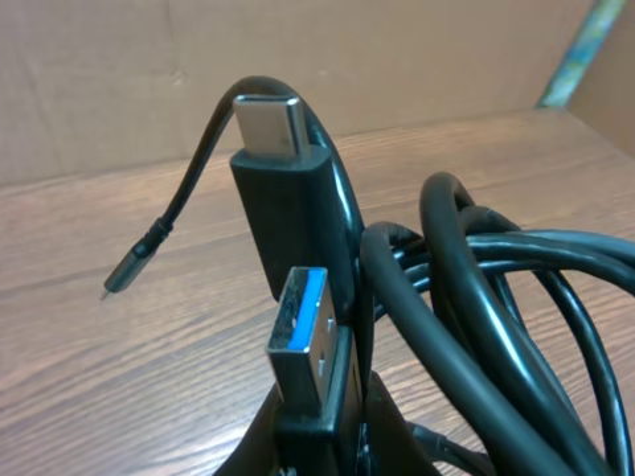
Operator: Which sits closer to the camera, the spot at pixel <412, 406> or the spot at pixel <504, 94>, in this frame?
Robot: the spot at pixel <412, 406>
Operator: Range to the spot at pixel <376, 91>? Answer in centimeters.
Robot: 65.0 centimetres
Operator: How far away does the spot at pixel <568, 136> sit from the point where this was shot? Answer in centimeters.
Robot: 76.3 centimetres
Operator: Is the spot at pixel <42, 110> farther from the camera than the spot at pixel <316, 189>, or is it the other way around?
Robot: the spot at pixel <42, 110>
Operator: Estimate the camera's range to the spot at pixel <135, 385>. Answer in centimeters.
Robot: 38.3 centimetres
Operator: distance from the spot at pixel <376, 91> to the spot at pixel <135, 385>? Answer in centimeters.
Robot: 50.7 centimetres
